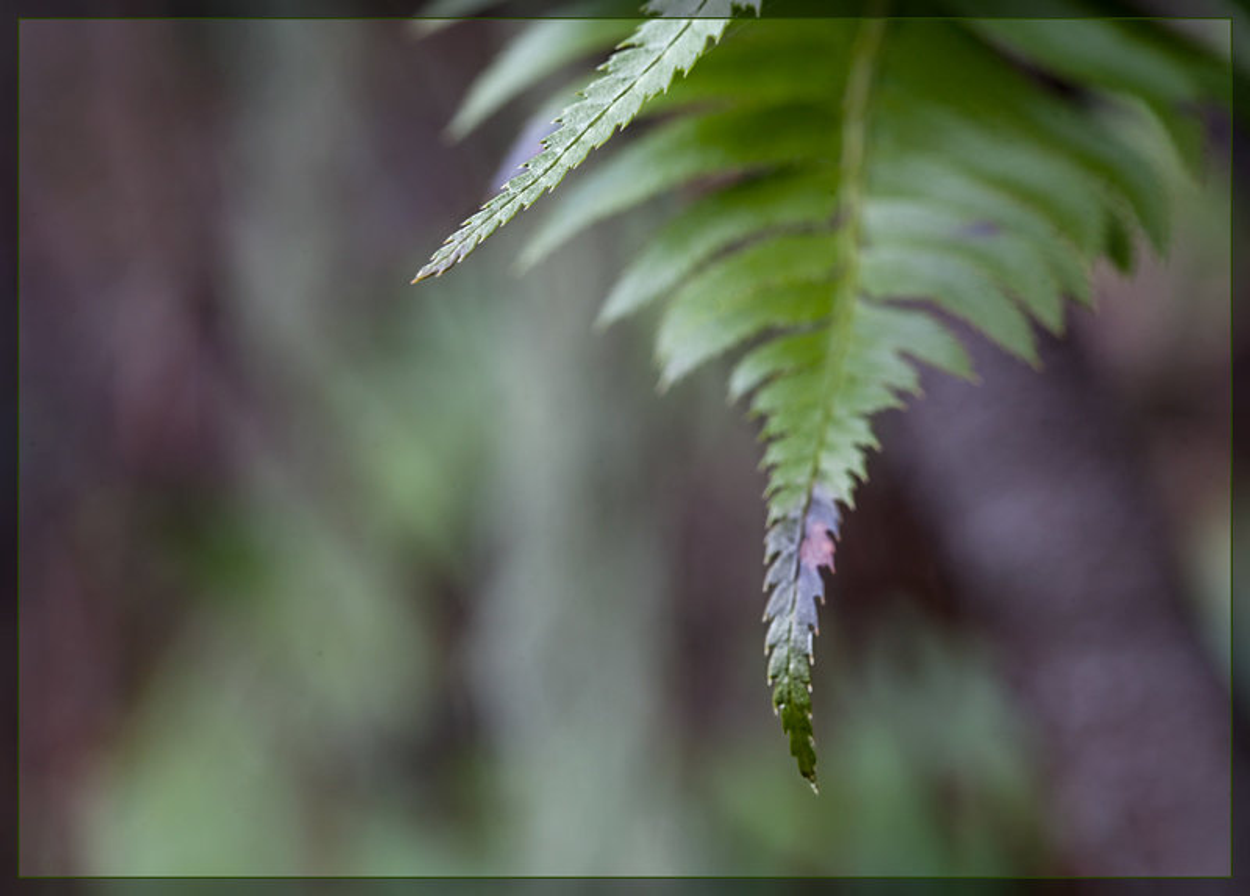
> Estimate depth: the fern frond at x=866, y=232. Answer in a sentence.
Its depth is about 220 millimetres.
